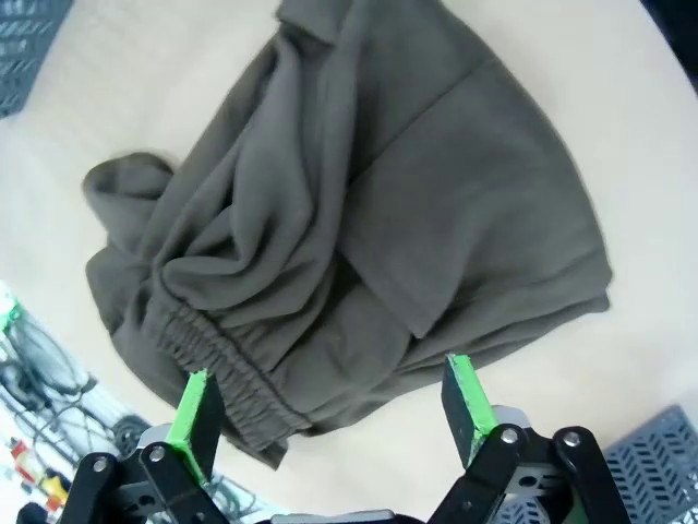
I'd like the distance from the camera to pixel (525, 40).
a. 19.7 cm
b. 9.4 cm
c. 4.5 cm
a
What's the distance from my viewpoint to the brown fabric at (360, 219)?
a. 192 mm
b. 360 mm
a
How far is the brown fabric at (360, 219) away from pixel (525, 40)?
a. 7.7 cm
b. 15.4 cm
b
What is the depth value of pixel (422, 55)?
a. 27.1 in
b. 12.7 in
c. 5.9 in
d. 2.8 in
c
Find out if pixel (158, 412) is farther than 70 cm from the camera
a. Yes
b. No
b
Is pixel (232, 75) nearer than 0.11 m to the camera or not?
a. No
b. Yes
a
